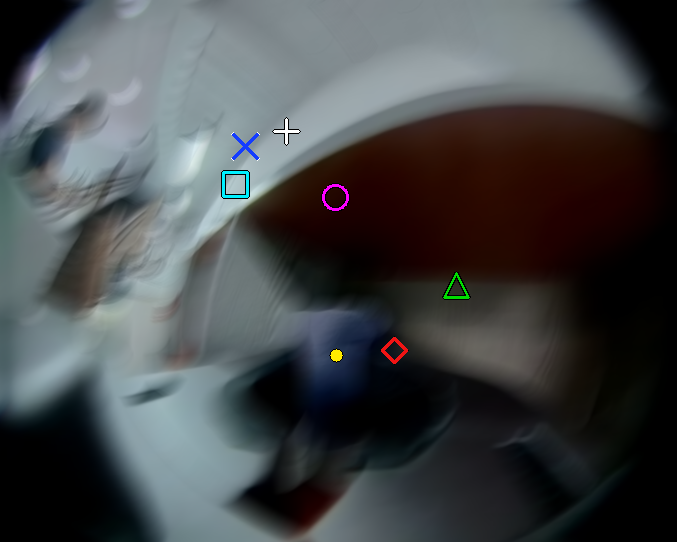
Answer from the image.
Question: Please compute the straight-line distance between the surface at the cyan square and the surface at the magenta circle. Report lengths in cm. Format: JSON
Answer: {"estimate_cm": 135.4}

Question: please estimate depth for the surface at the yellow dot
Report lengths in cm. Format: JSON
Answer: {"estimate_cm": 7.5}

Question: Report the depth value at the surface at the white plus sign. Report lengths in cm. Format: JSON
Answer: {"estimate_cm": 70.6}

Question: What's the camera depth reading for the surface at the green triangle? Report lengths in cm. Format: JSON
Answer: {"estimate_cm": 11.8}

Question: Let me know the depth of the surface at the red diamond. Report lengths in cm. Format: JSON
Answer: {"estimate_cm": 7.6}

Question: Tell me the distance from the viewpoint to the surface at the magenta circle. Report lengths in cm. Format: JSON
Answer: {"estimate_cm": 5.8}

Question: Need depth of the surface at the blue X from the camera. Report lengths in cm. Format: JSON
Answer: {"estimate_cm": 161.0}

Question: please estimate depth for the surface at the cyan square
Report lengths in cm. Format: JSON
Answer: {"estimate_cm": 101.6}

